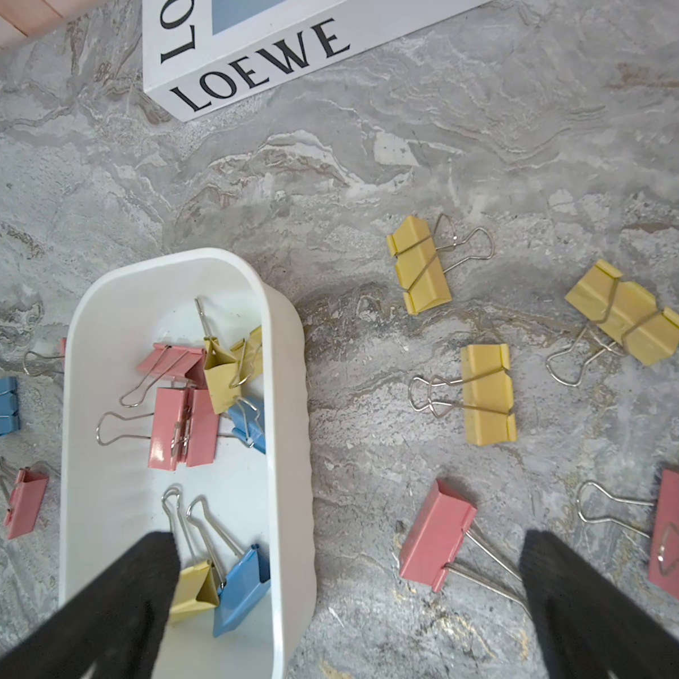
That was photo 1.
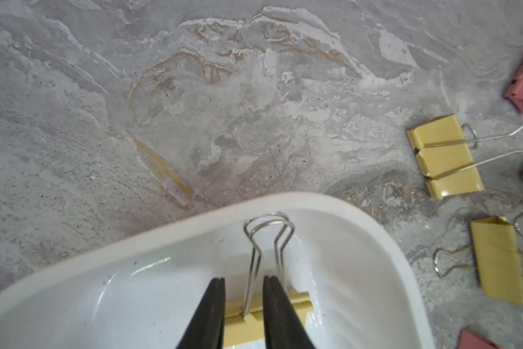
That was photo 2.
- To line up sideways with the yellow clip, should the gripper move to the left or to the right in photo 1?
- Right
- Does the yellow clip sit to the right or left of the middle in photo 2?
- Right
